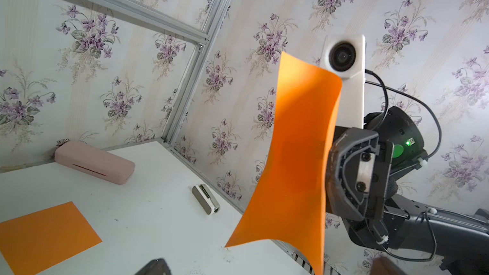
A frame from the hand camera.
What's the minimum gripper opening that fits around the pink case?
68 mm wide.
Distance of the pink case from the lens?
The pink case sits about 538 mm away.
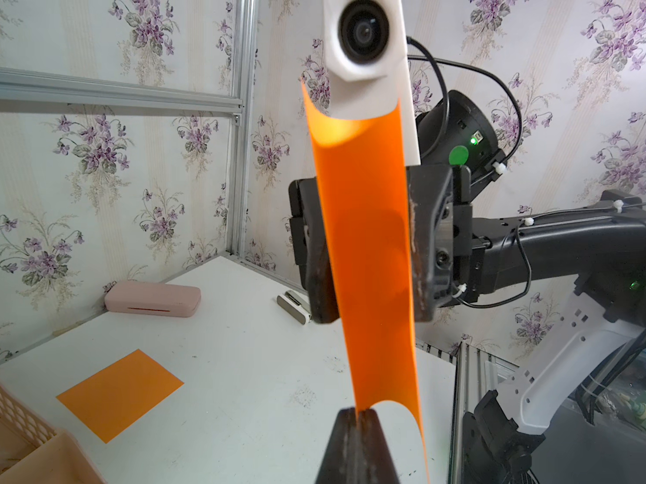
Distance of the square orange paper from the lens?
The square orange paper sits about 468 mm away.
